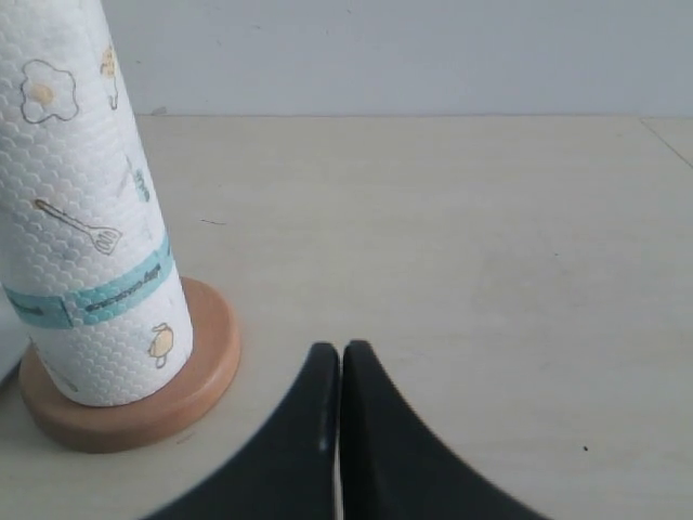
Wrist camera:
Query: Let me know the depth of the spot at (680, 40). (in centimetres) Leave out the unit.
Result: 59.7
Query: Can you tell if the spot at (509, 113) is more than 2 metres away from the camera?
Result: no
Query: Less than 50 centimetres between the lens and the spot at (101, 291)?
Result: yes
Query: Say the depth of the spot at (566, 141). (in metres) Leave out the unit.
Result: 0.600
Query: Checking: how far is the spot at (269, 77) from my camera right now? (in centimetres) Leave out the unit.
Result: 63.6
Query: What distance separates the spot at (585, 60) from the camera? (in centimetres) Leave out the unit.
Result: 61.3
